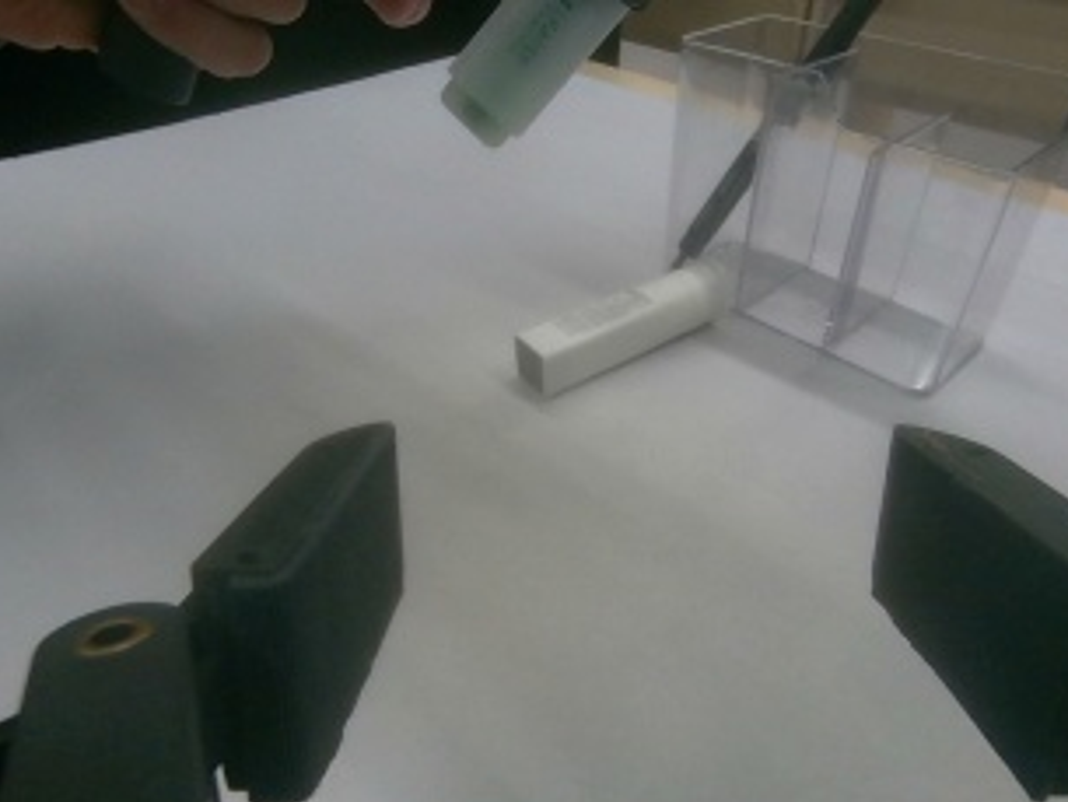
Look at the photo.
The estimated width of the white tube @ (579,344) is 2.5 cm.
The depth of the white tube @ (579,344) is 27.0 cm.
